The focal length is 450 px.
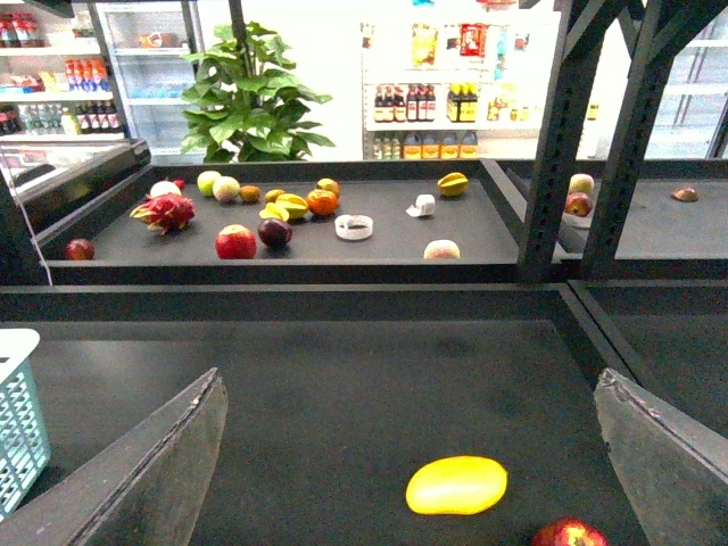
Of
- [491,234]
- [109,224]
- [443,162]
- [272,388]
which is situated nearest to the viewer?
[272,388]

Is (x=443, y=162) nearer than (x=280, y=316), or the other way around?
(x=280, y=316)

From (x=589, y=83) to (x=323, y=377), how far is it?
615 mm

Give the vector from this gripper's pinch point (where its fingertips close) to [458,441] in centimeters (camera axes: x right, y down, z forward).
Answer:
(12.2, 20.3, 52.2)

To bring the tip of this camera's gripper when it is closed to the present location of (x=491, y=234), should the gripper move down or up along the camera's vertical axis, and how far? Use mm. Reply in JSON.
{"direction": "up", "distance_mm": 134}

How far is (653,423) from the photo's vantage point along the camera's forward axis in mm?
81

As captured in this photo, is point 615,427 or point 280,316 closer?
point 615,427

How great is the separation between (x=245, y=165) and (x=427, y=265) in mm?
965

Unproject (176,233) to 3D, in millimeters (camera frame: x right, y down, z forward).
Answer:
(-523, -124, 1256)

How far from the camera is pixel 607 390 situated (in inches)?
3.77

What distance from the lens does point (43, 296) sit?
33.96 inches

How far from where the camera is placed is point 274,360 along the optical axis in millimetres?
781

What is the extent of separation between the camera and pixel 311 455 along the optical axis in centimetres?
61.4

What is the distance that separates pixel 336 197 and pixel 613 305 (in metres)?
0.796

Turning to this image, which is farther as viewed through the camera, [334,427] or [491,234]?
[491,234]

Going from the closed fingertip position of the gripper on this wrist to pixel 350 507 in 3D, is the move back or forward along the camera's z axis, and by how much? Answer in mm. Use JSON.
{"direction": "forward", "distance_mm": 446}

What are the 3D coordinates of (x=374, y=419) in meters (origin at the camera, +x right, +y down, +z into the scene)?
(0.015, 0.207, 0.664)

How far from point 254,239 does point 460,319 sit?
0.523m

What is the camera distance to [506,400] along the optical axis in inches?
27.05

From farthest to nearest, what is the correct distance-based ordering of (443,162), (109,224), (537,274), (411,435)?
(443,162), (109,224), (537,274), (411,435)

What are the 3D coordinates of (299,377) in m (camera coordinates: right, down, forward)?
(-0.107, 0.162, 0.744)

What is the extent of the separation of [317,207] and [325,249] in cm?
22.2

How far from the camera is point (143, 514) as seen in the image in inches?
2.70

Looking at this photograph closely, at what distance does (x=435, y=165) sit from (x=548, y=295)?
843 millimetres

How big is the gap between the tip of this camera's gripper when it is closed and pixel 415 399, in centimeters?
62.0

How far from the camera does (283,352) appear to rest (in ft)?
2.616

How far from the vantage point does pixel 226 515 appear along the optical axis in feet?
1.784
